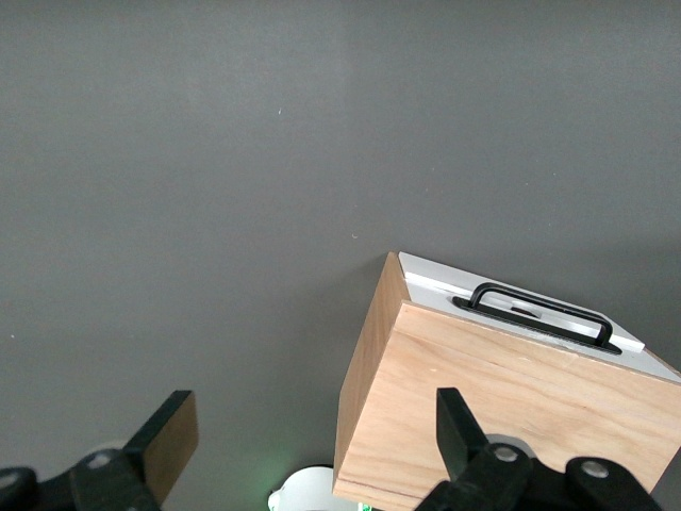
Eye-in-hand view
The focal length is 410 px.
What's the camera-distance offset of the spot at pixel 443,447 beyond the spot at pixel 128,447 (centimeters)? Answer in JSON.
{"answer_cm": 2.7}
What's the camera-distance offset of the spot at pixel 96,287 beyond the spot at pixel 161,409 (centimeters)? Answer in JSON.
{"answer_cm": 51.6}
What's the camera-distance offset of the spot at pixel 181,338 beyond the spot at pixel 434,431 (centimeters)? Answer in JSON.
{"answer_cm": 21.6}
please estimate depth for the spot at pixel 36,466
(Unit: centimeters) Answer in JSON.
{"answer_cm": 74.8}
